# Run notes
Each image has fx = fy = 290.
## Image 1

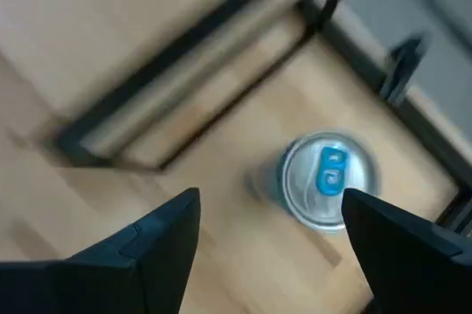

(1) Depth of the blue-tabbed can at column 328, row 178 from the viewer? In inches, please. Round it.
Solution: 6 inches
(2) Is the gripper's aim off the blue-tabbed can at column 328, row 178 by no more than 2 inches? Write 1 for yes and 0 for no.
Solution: 1
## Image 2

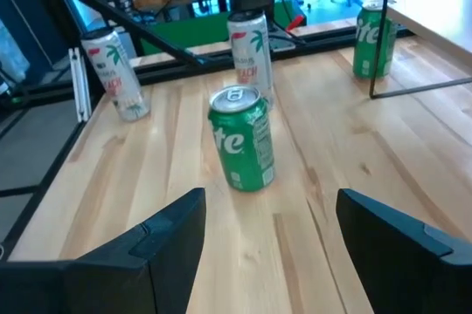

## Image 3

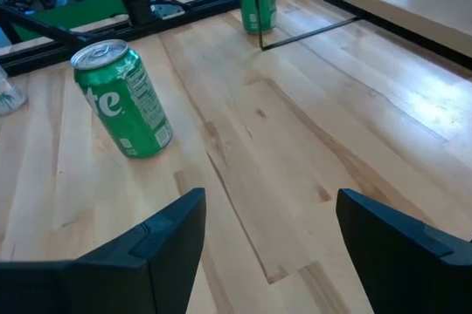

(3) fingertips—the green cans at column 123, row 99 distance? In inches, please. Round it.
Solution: 9 inches
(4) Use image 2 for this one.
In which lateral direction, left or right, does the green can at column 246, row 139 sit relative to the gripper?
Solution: Left
